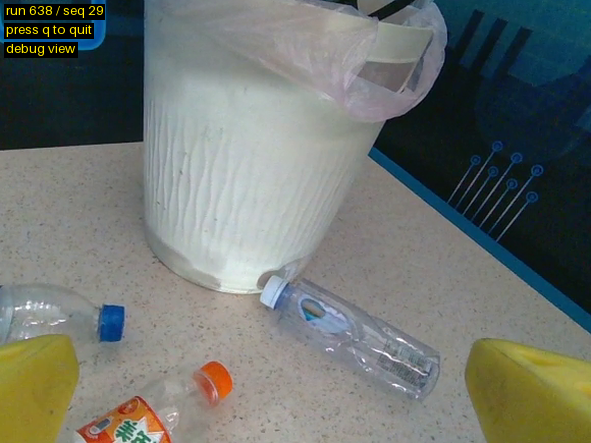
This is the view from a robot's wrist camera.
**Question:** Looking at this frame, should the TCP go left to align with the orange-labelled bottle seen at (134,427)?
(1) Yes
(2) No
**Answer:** 1

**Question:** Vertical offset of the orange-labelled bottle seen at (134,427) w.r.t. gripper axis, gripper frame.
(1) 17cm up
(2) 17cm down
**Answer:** 2

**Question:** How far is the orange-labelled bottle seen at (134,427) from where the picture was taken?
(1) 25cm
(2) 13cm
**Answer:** 1

